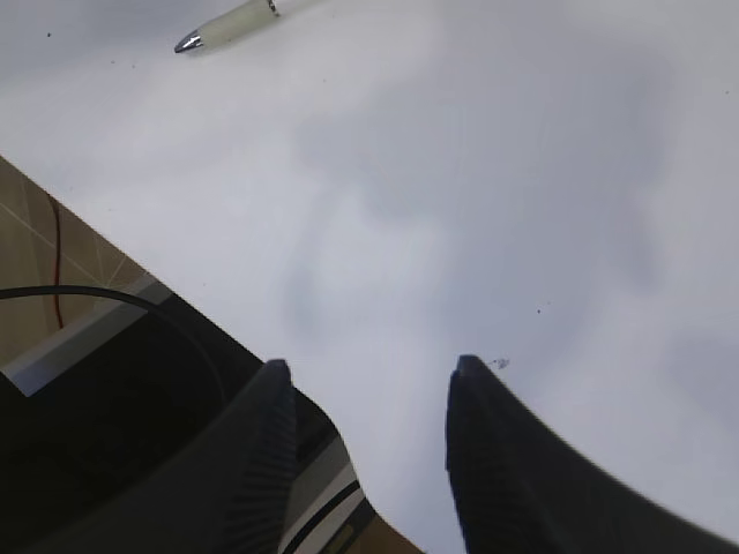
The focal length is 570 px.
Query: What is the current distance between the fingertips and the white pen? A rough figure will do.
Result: 0.22 meters
